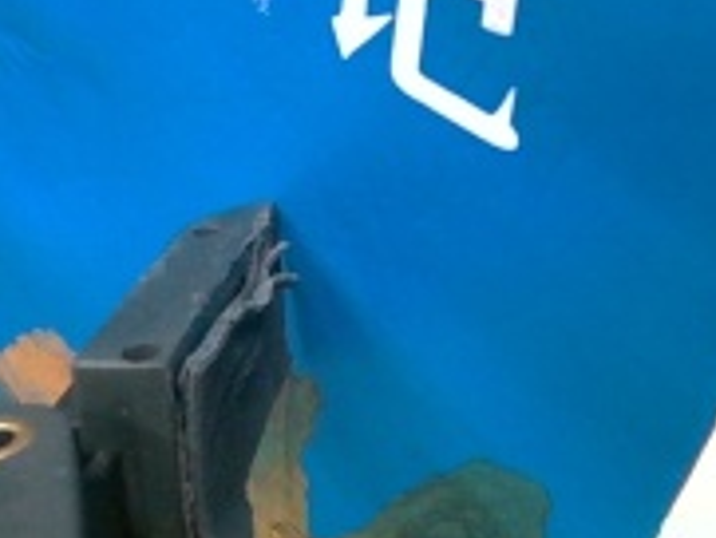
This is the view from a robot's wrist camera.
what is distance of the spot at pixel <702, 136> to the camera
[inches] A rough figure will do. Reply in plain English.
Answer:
Its depth is about 3 inches.
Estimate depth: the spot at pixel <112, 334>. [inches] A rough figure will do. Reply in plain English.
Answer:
About 3 inches from the camera.
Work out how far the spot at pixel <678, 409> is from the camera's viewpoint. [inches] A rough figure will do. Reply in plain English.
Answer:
Estimated at 3 inches.
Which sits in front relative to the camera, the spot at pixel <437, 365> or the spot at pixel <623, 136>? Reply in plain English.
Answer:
the spot at pixel <623, 136>
